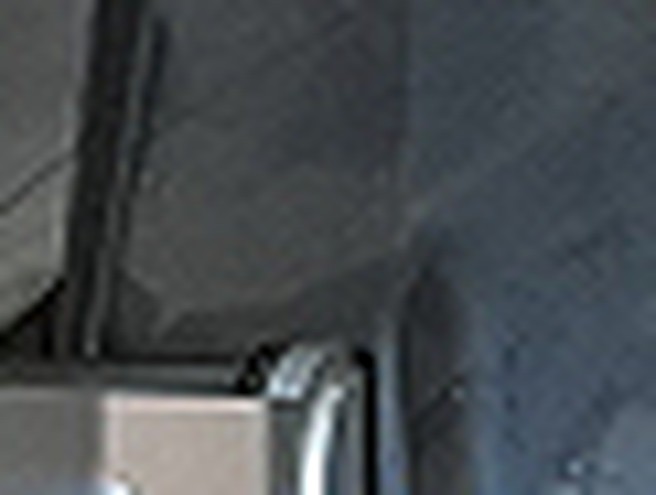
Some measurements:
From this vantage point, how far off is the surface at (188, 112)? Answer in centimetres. 56.1 cm.
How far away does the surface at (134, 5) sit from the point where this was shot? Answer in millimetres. 589 mm.
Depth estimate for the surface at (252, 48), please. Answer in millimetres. 563 mm.
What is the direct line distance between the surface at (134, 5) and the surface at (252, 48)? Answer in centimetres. 7.9 cm.
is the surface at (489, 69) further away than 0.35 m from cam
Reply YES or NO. YES.
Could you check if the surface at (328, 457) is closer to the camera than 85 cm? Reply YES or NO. YES.
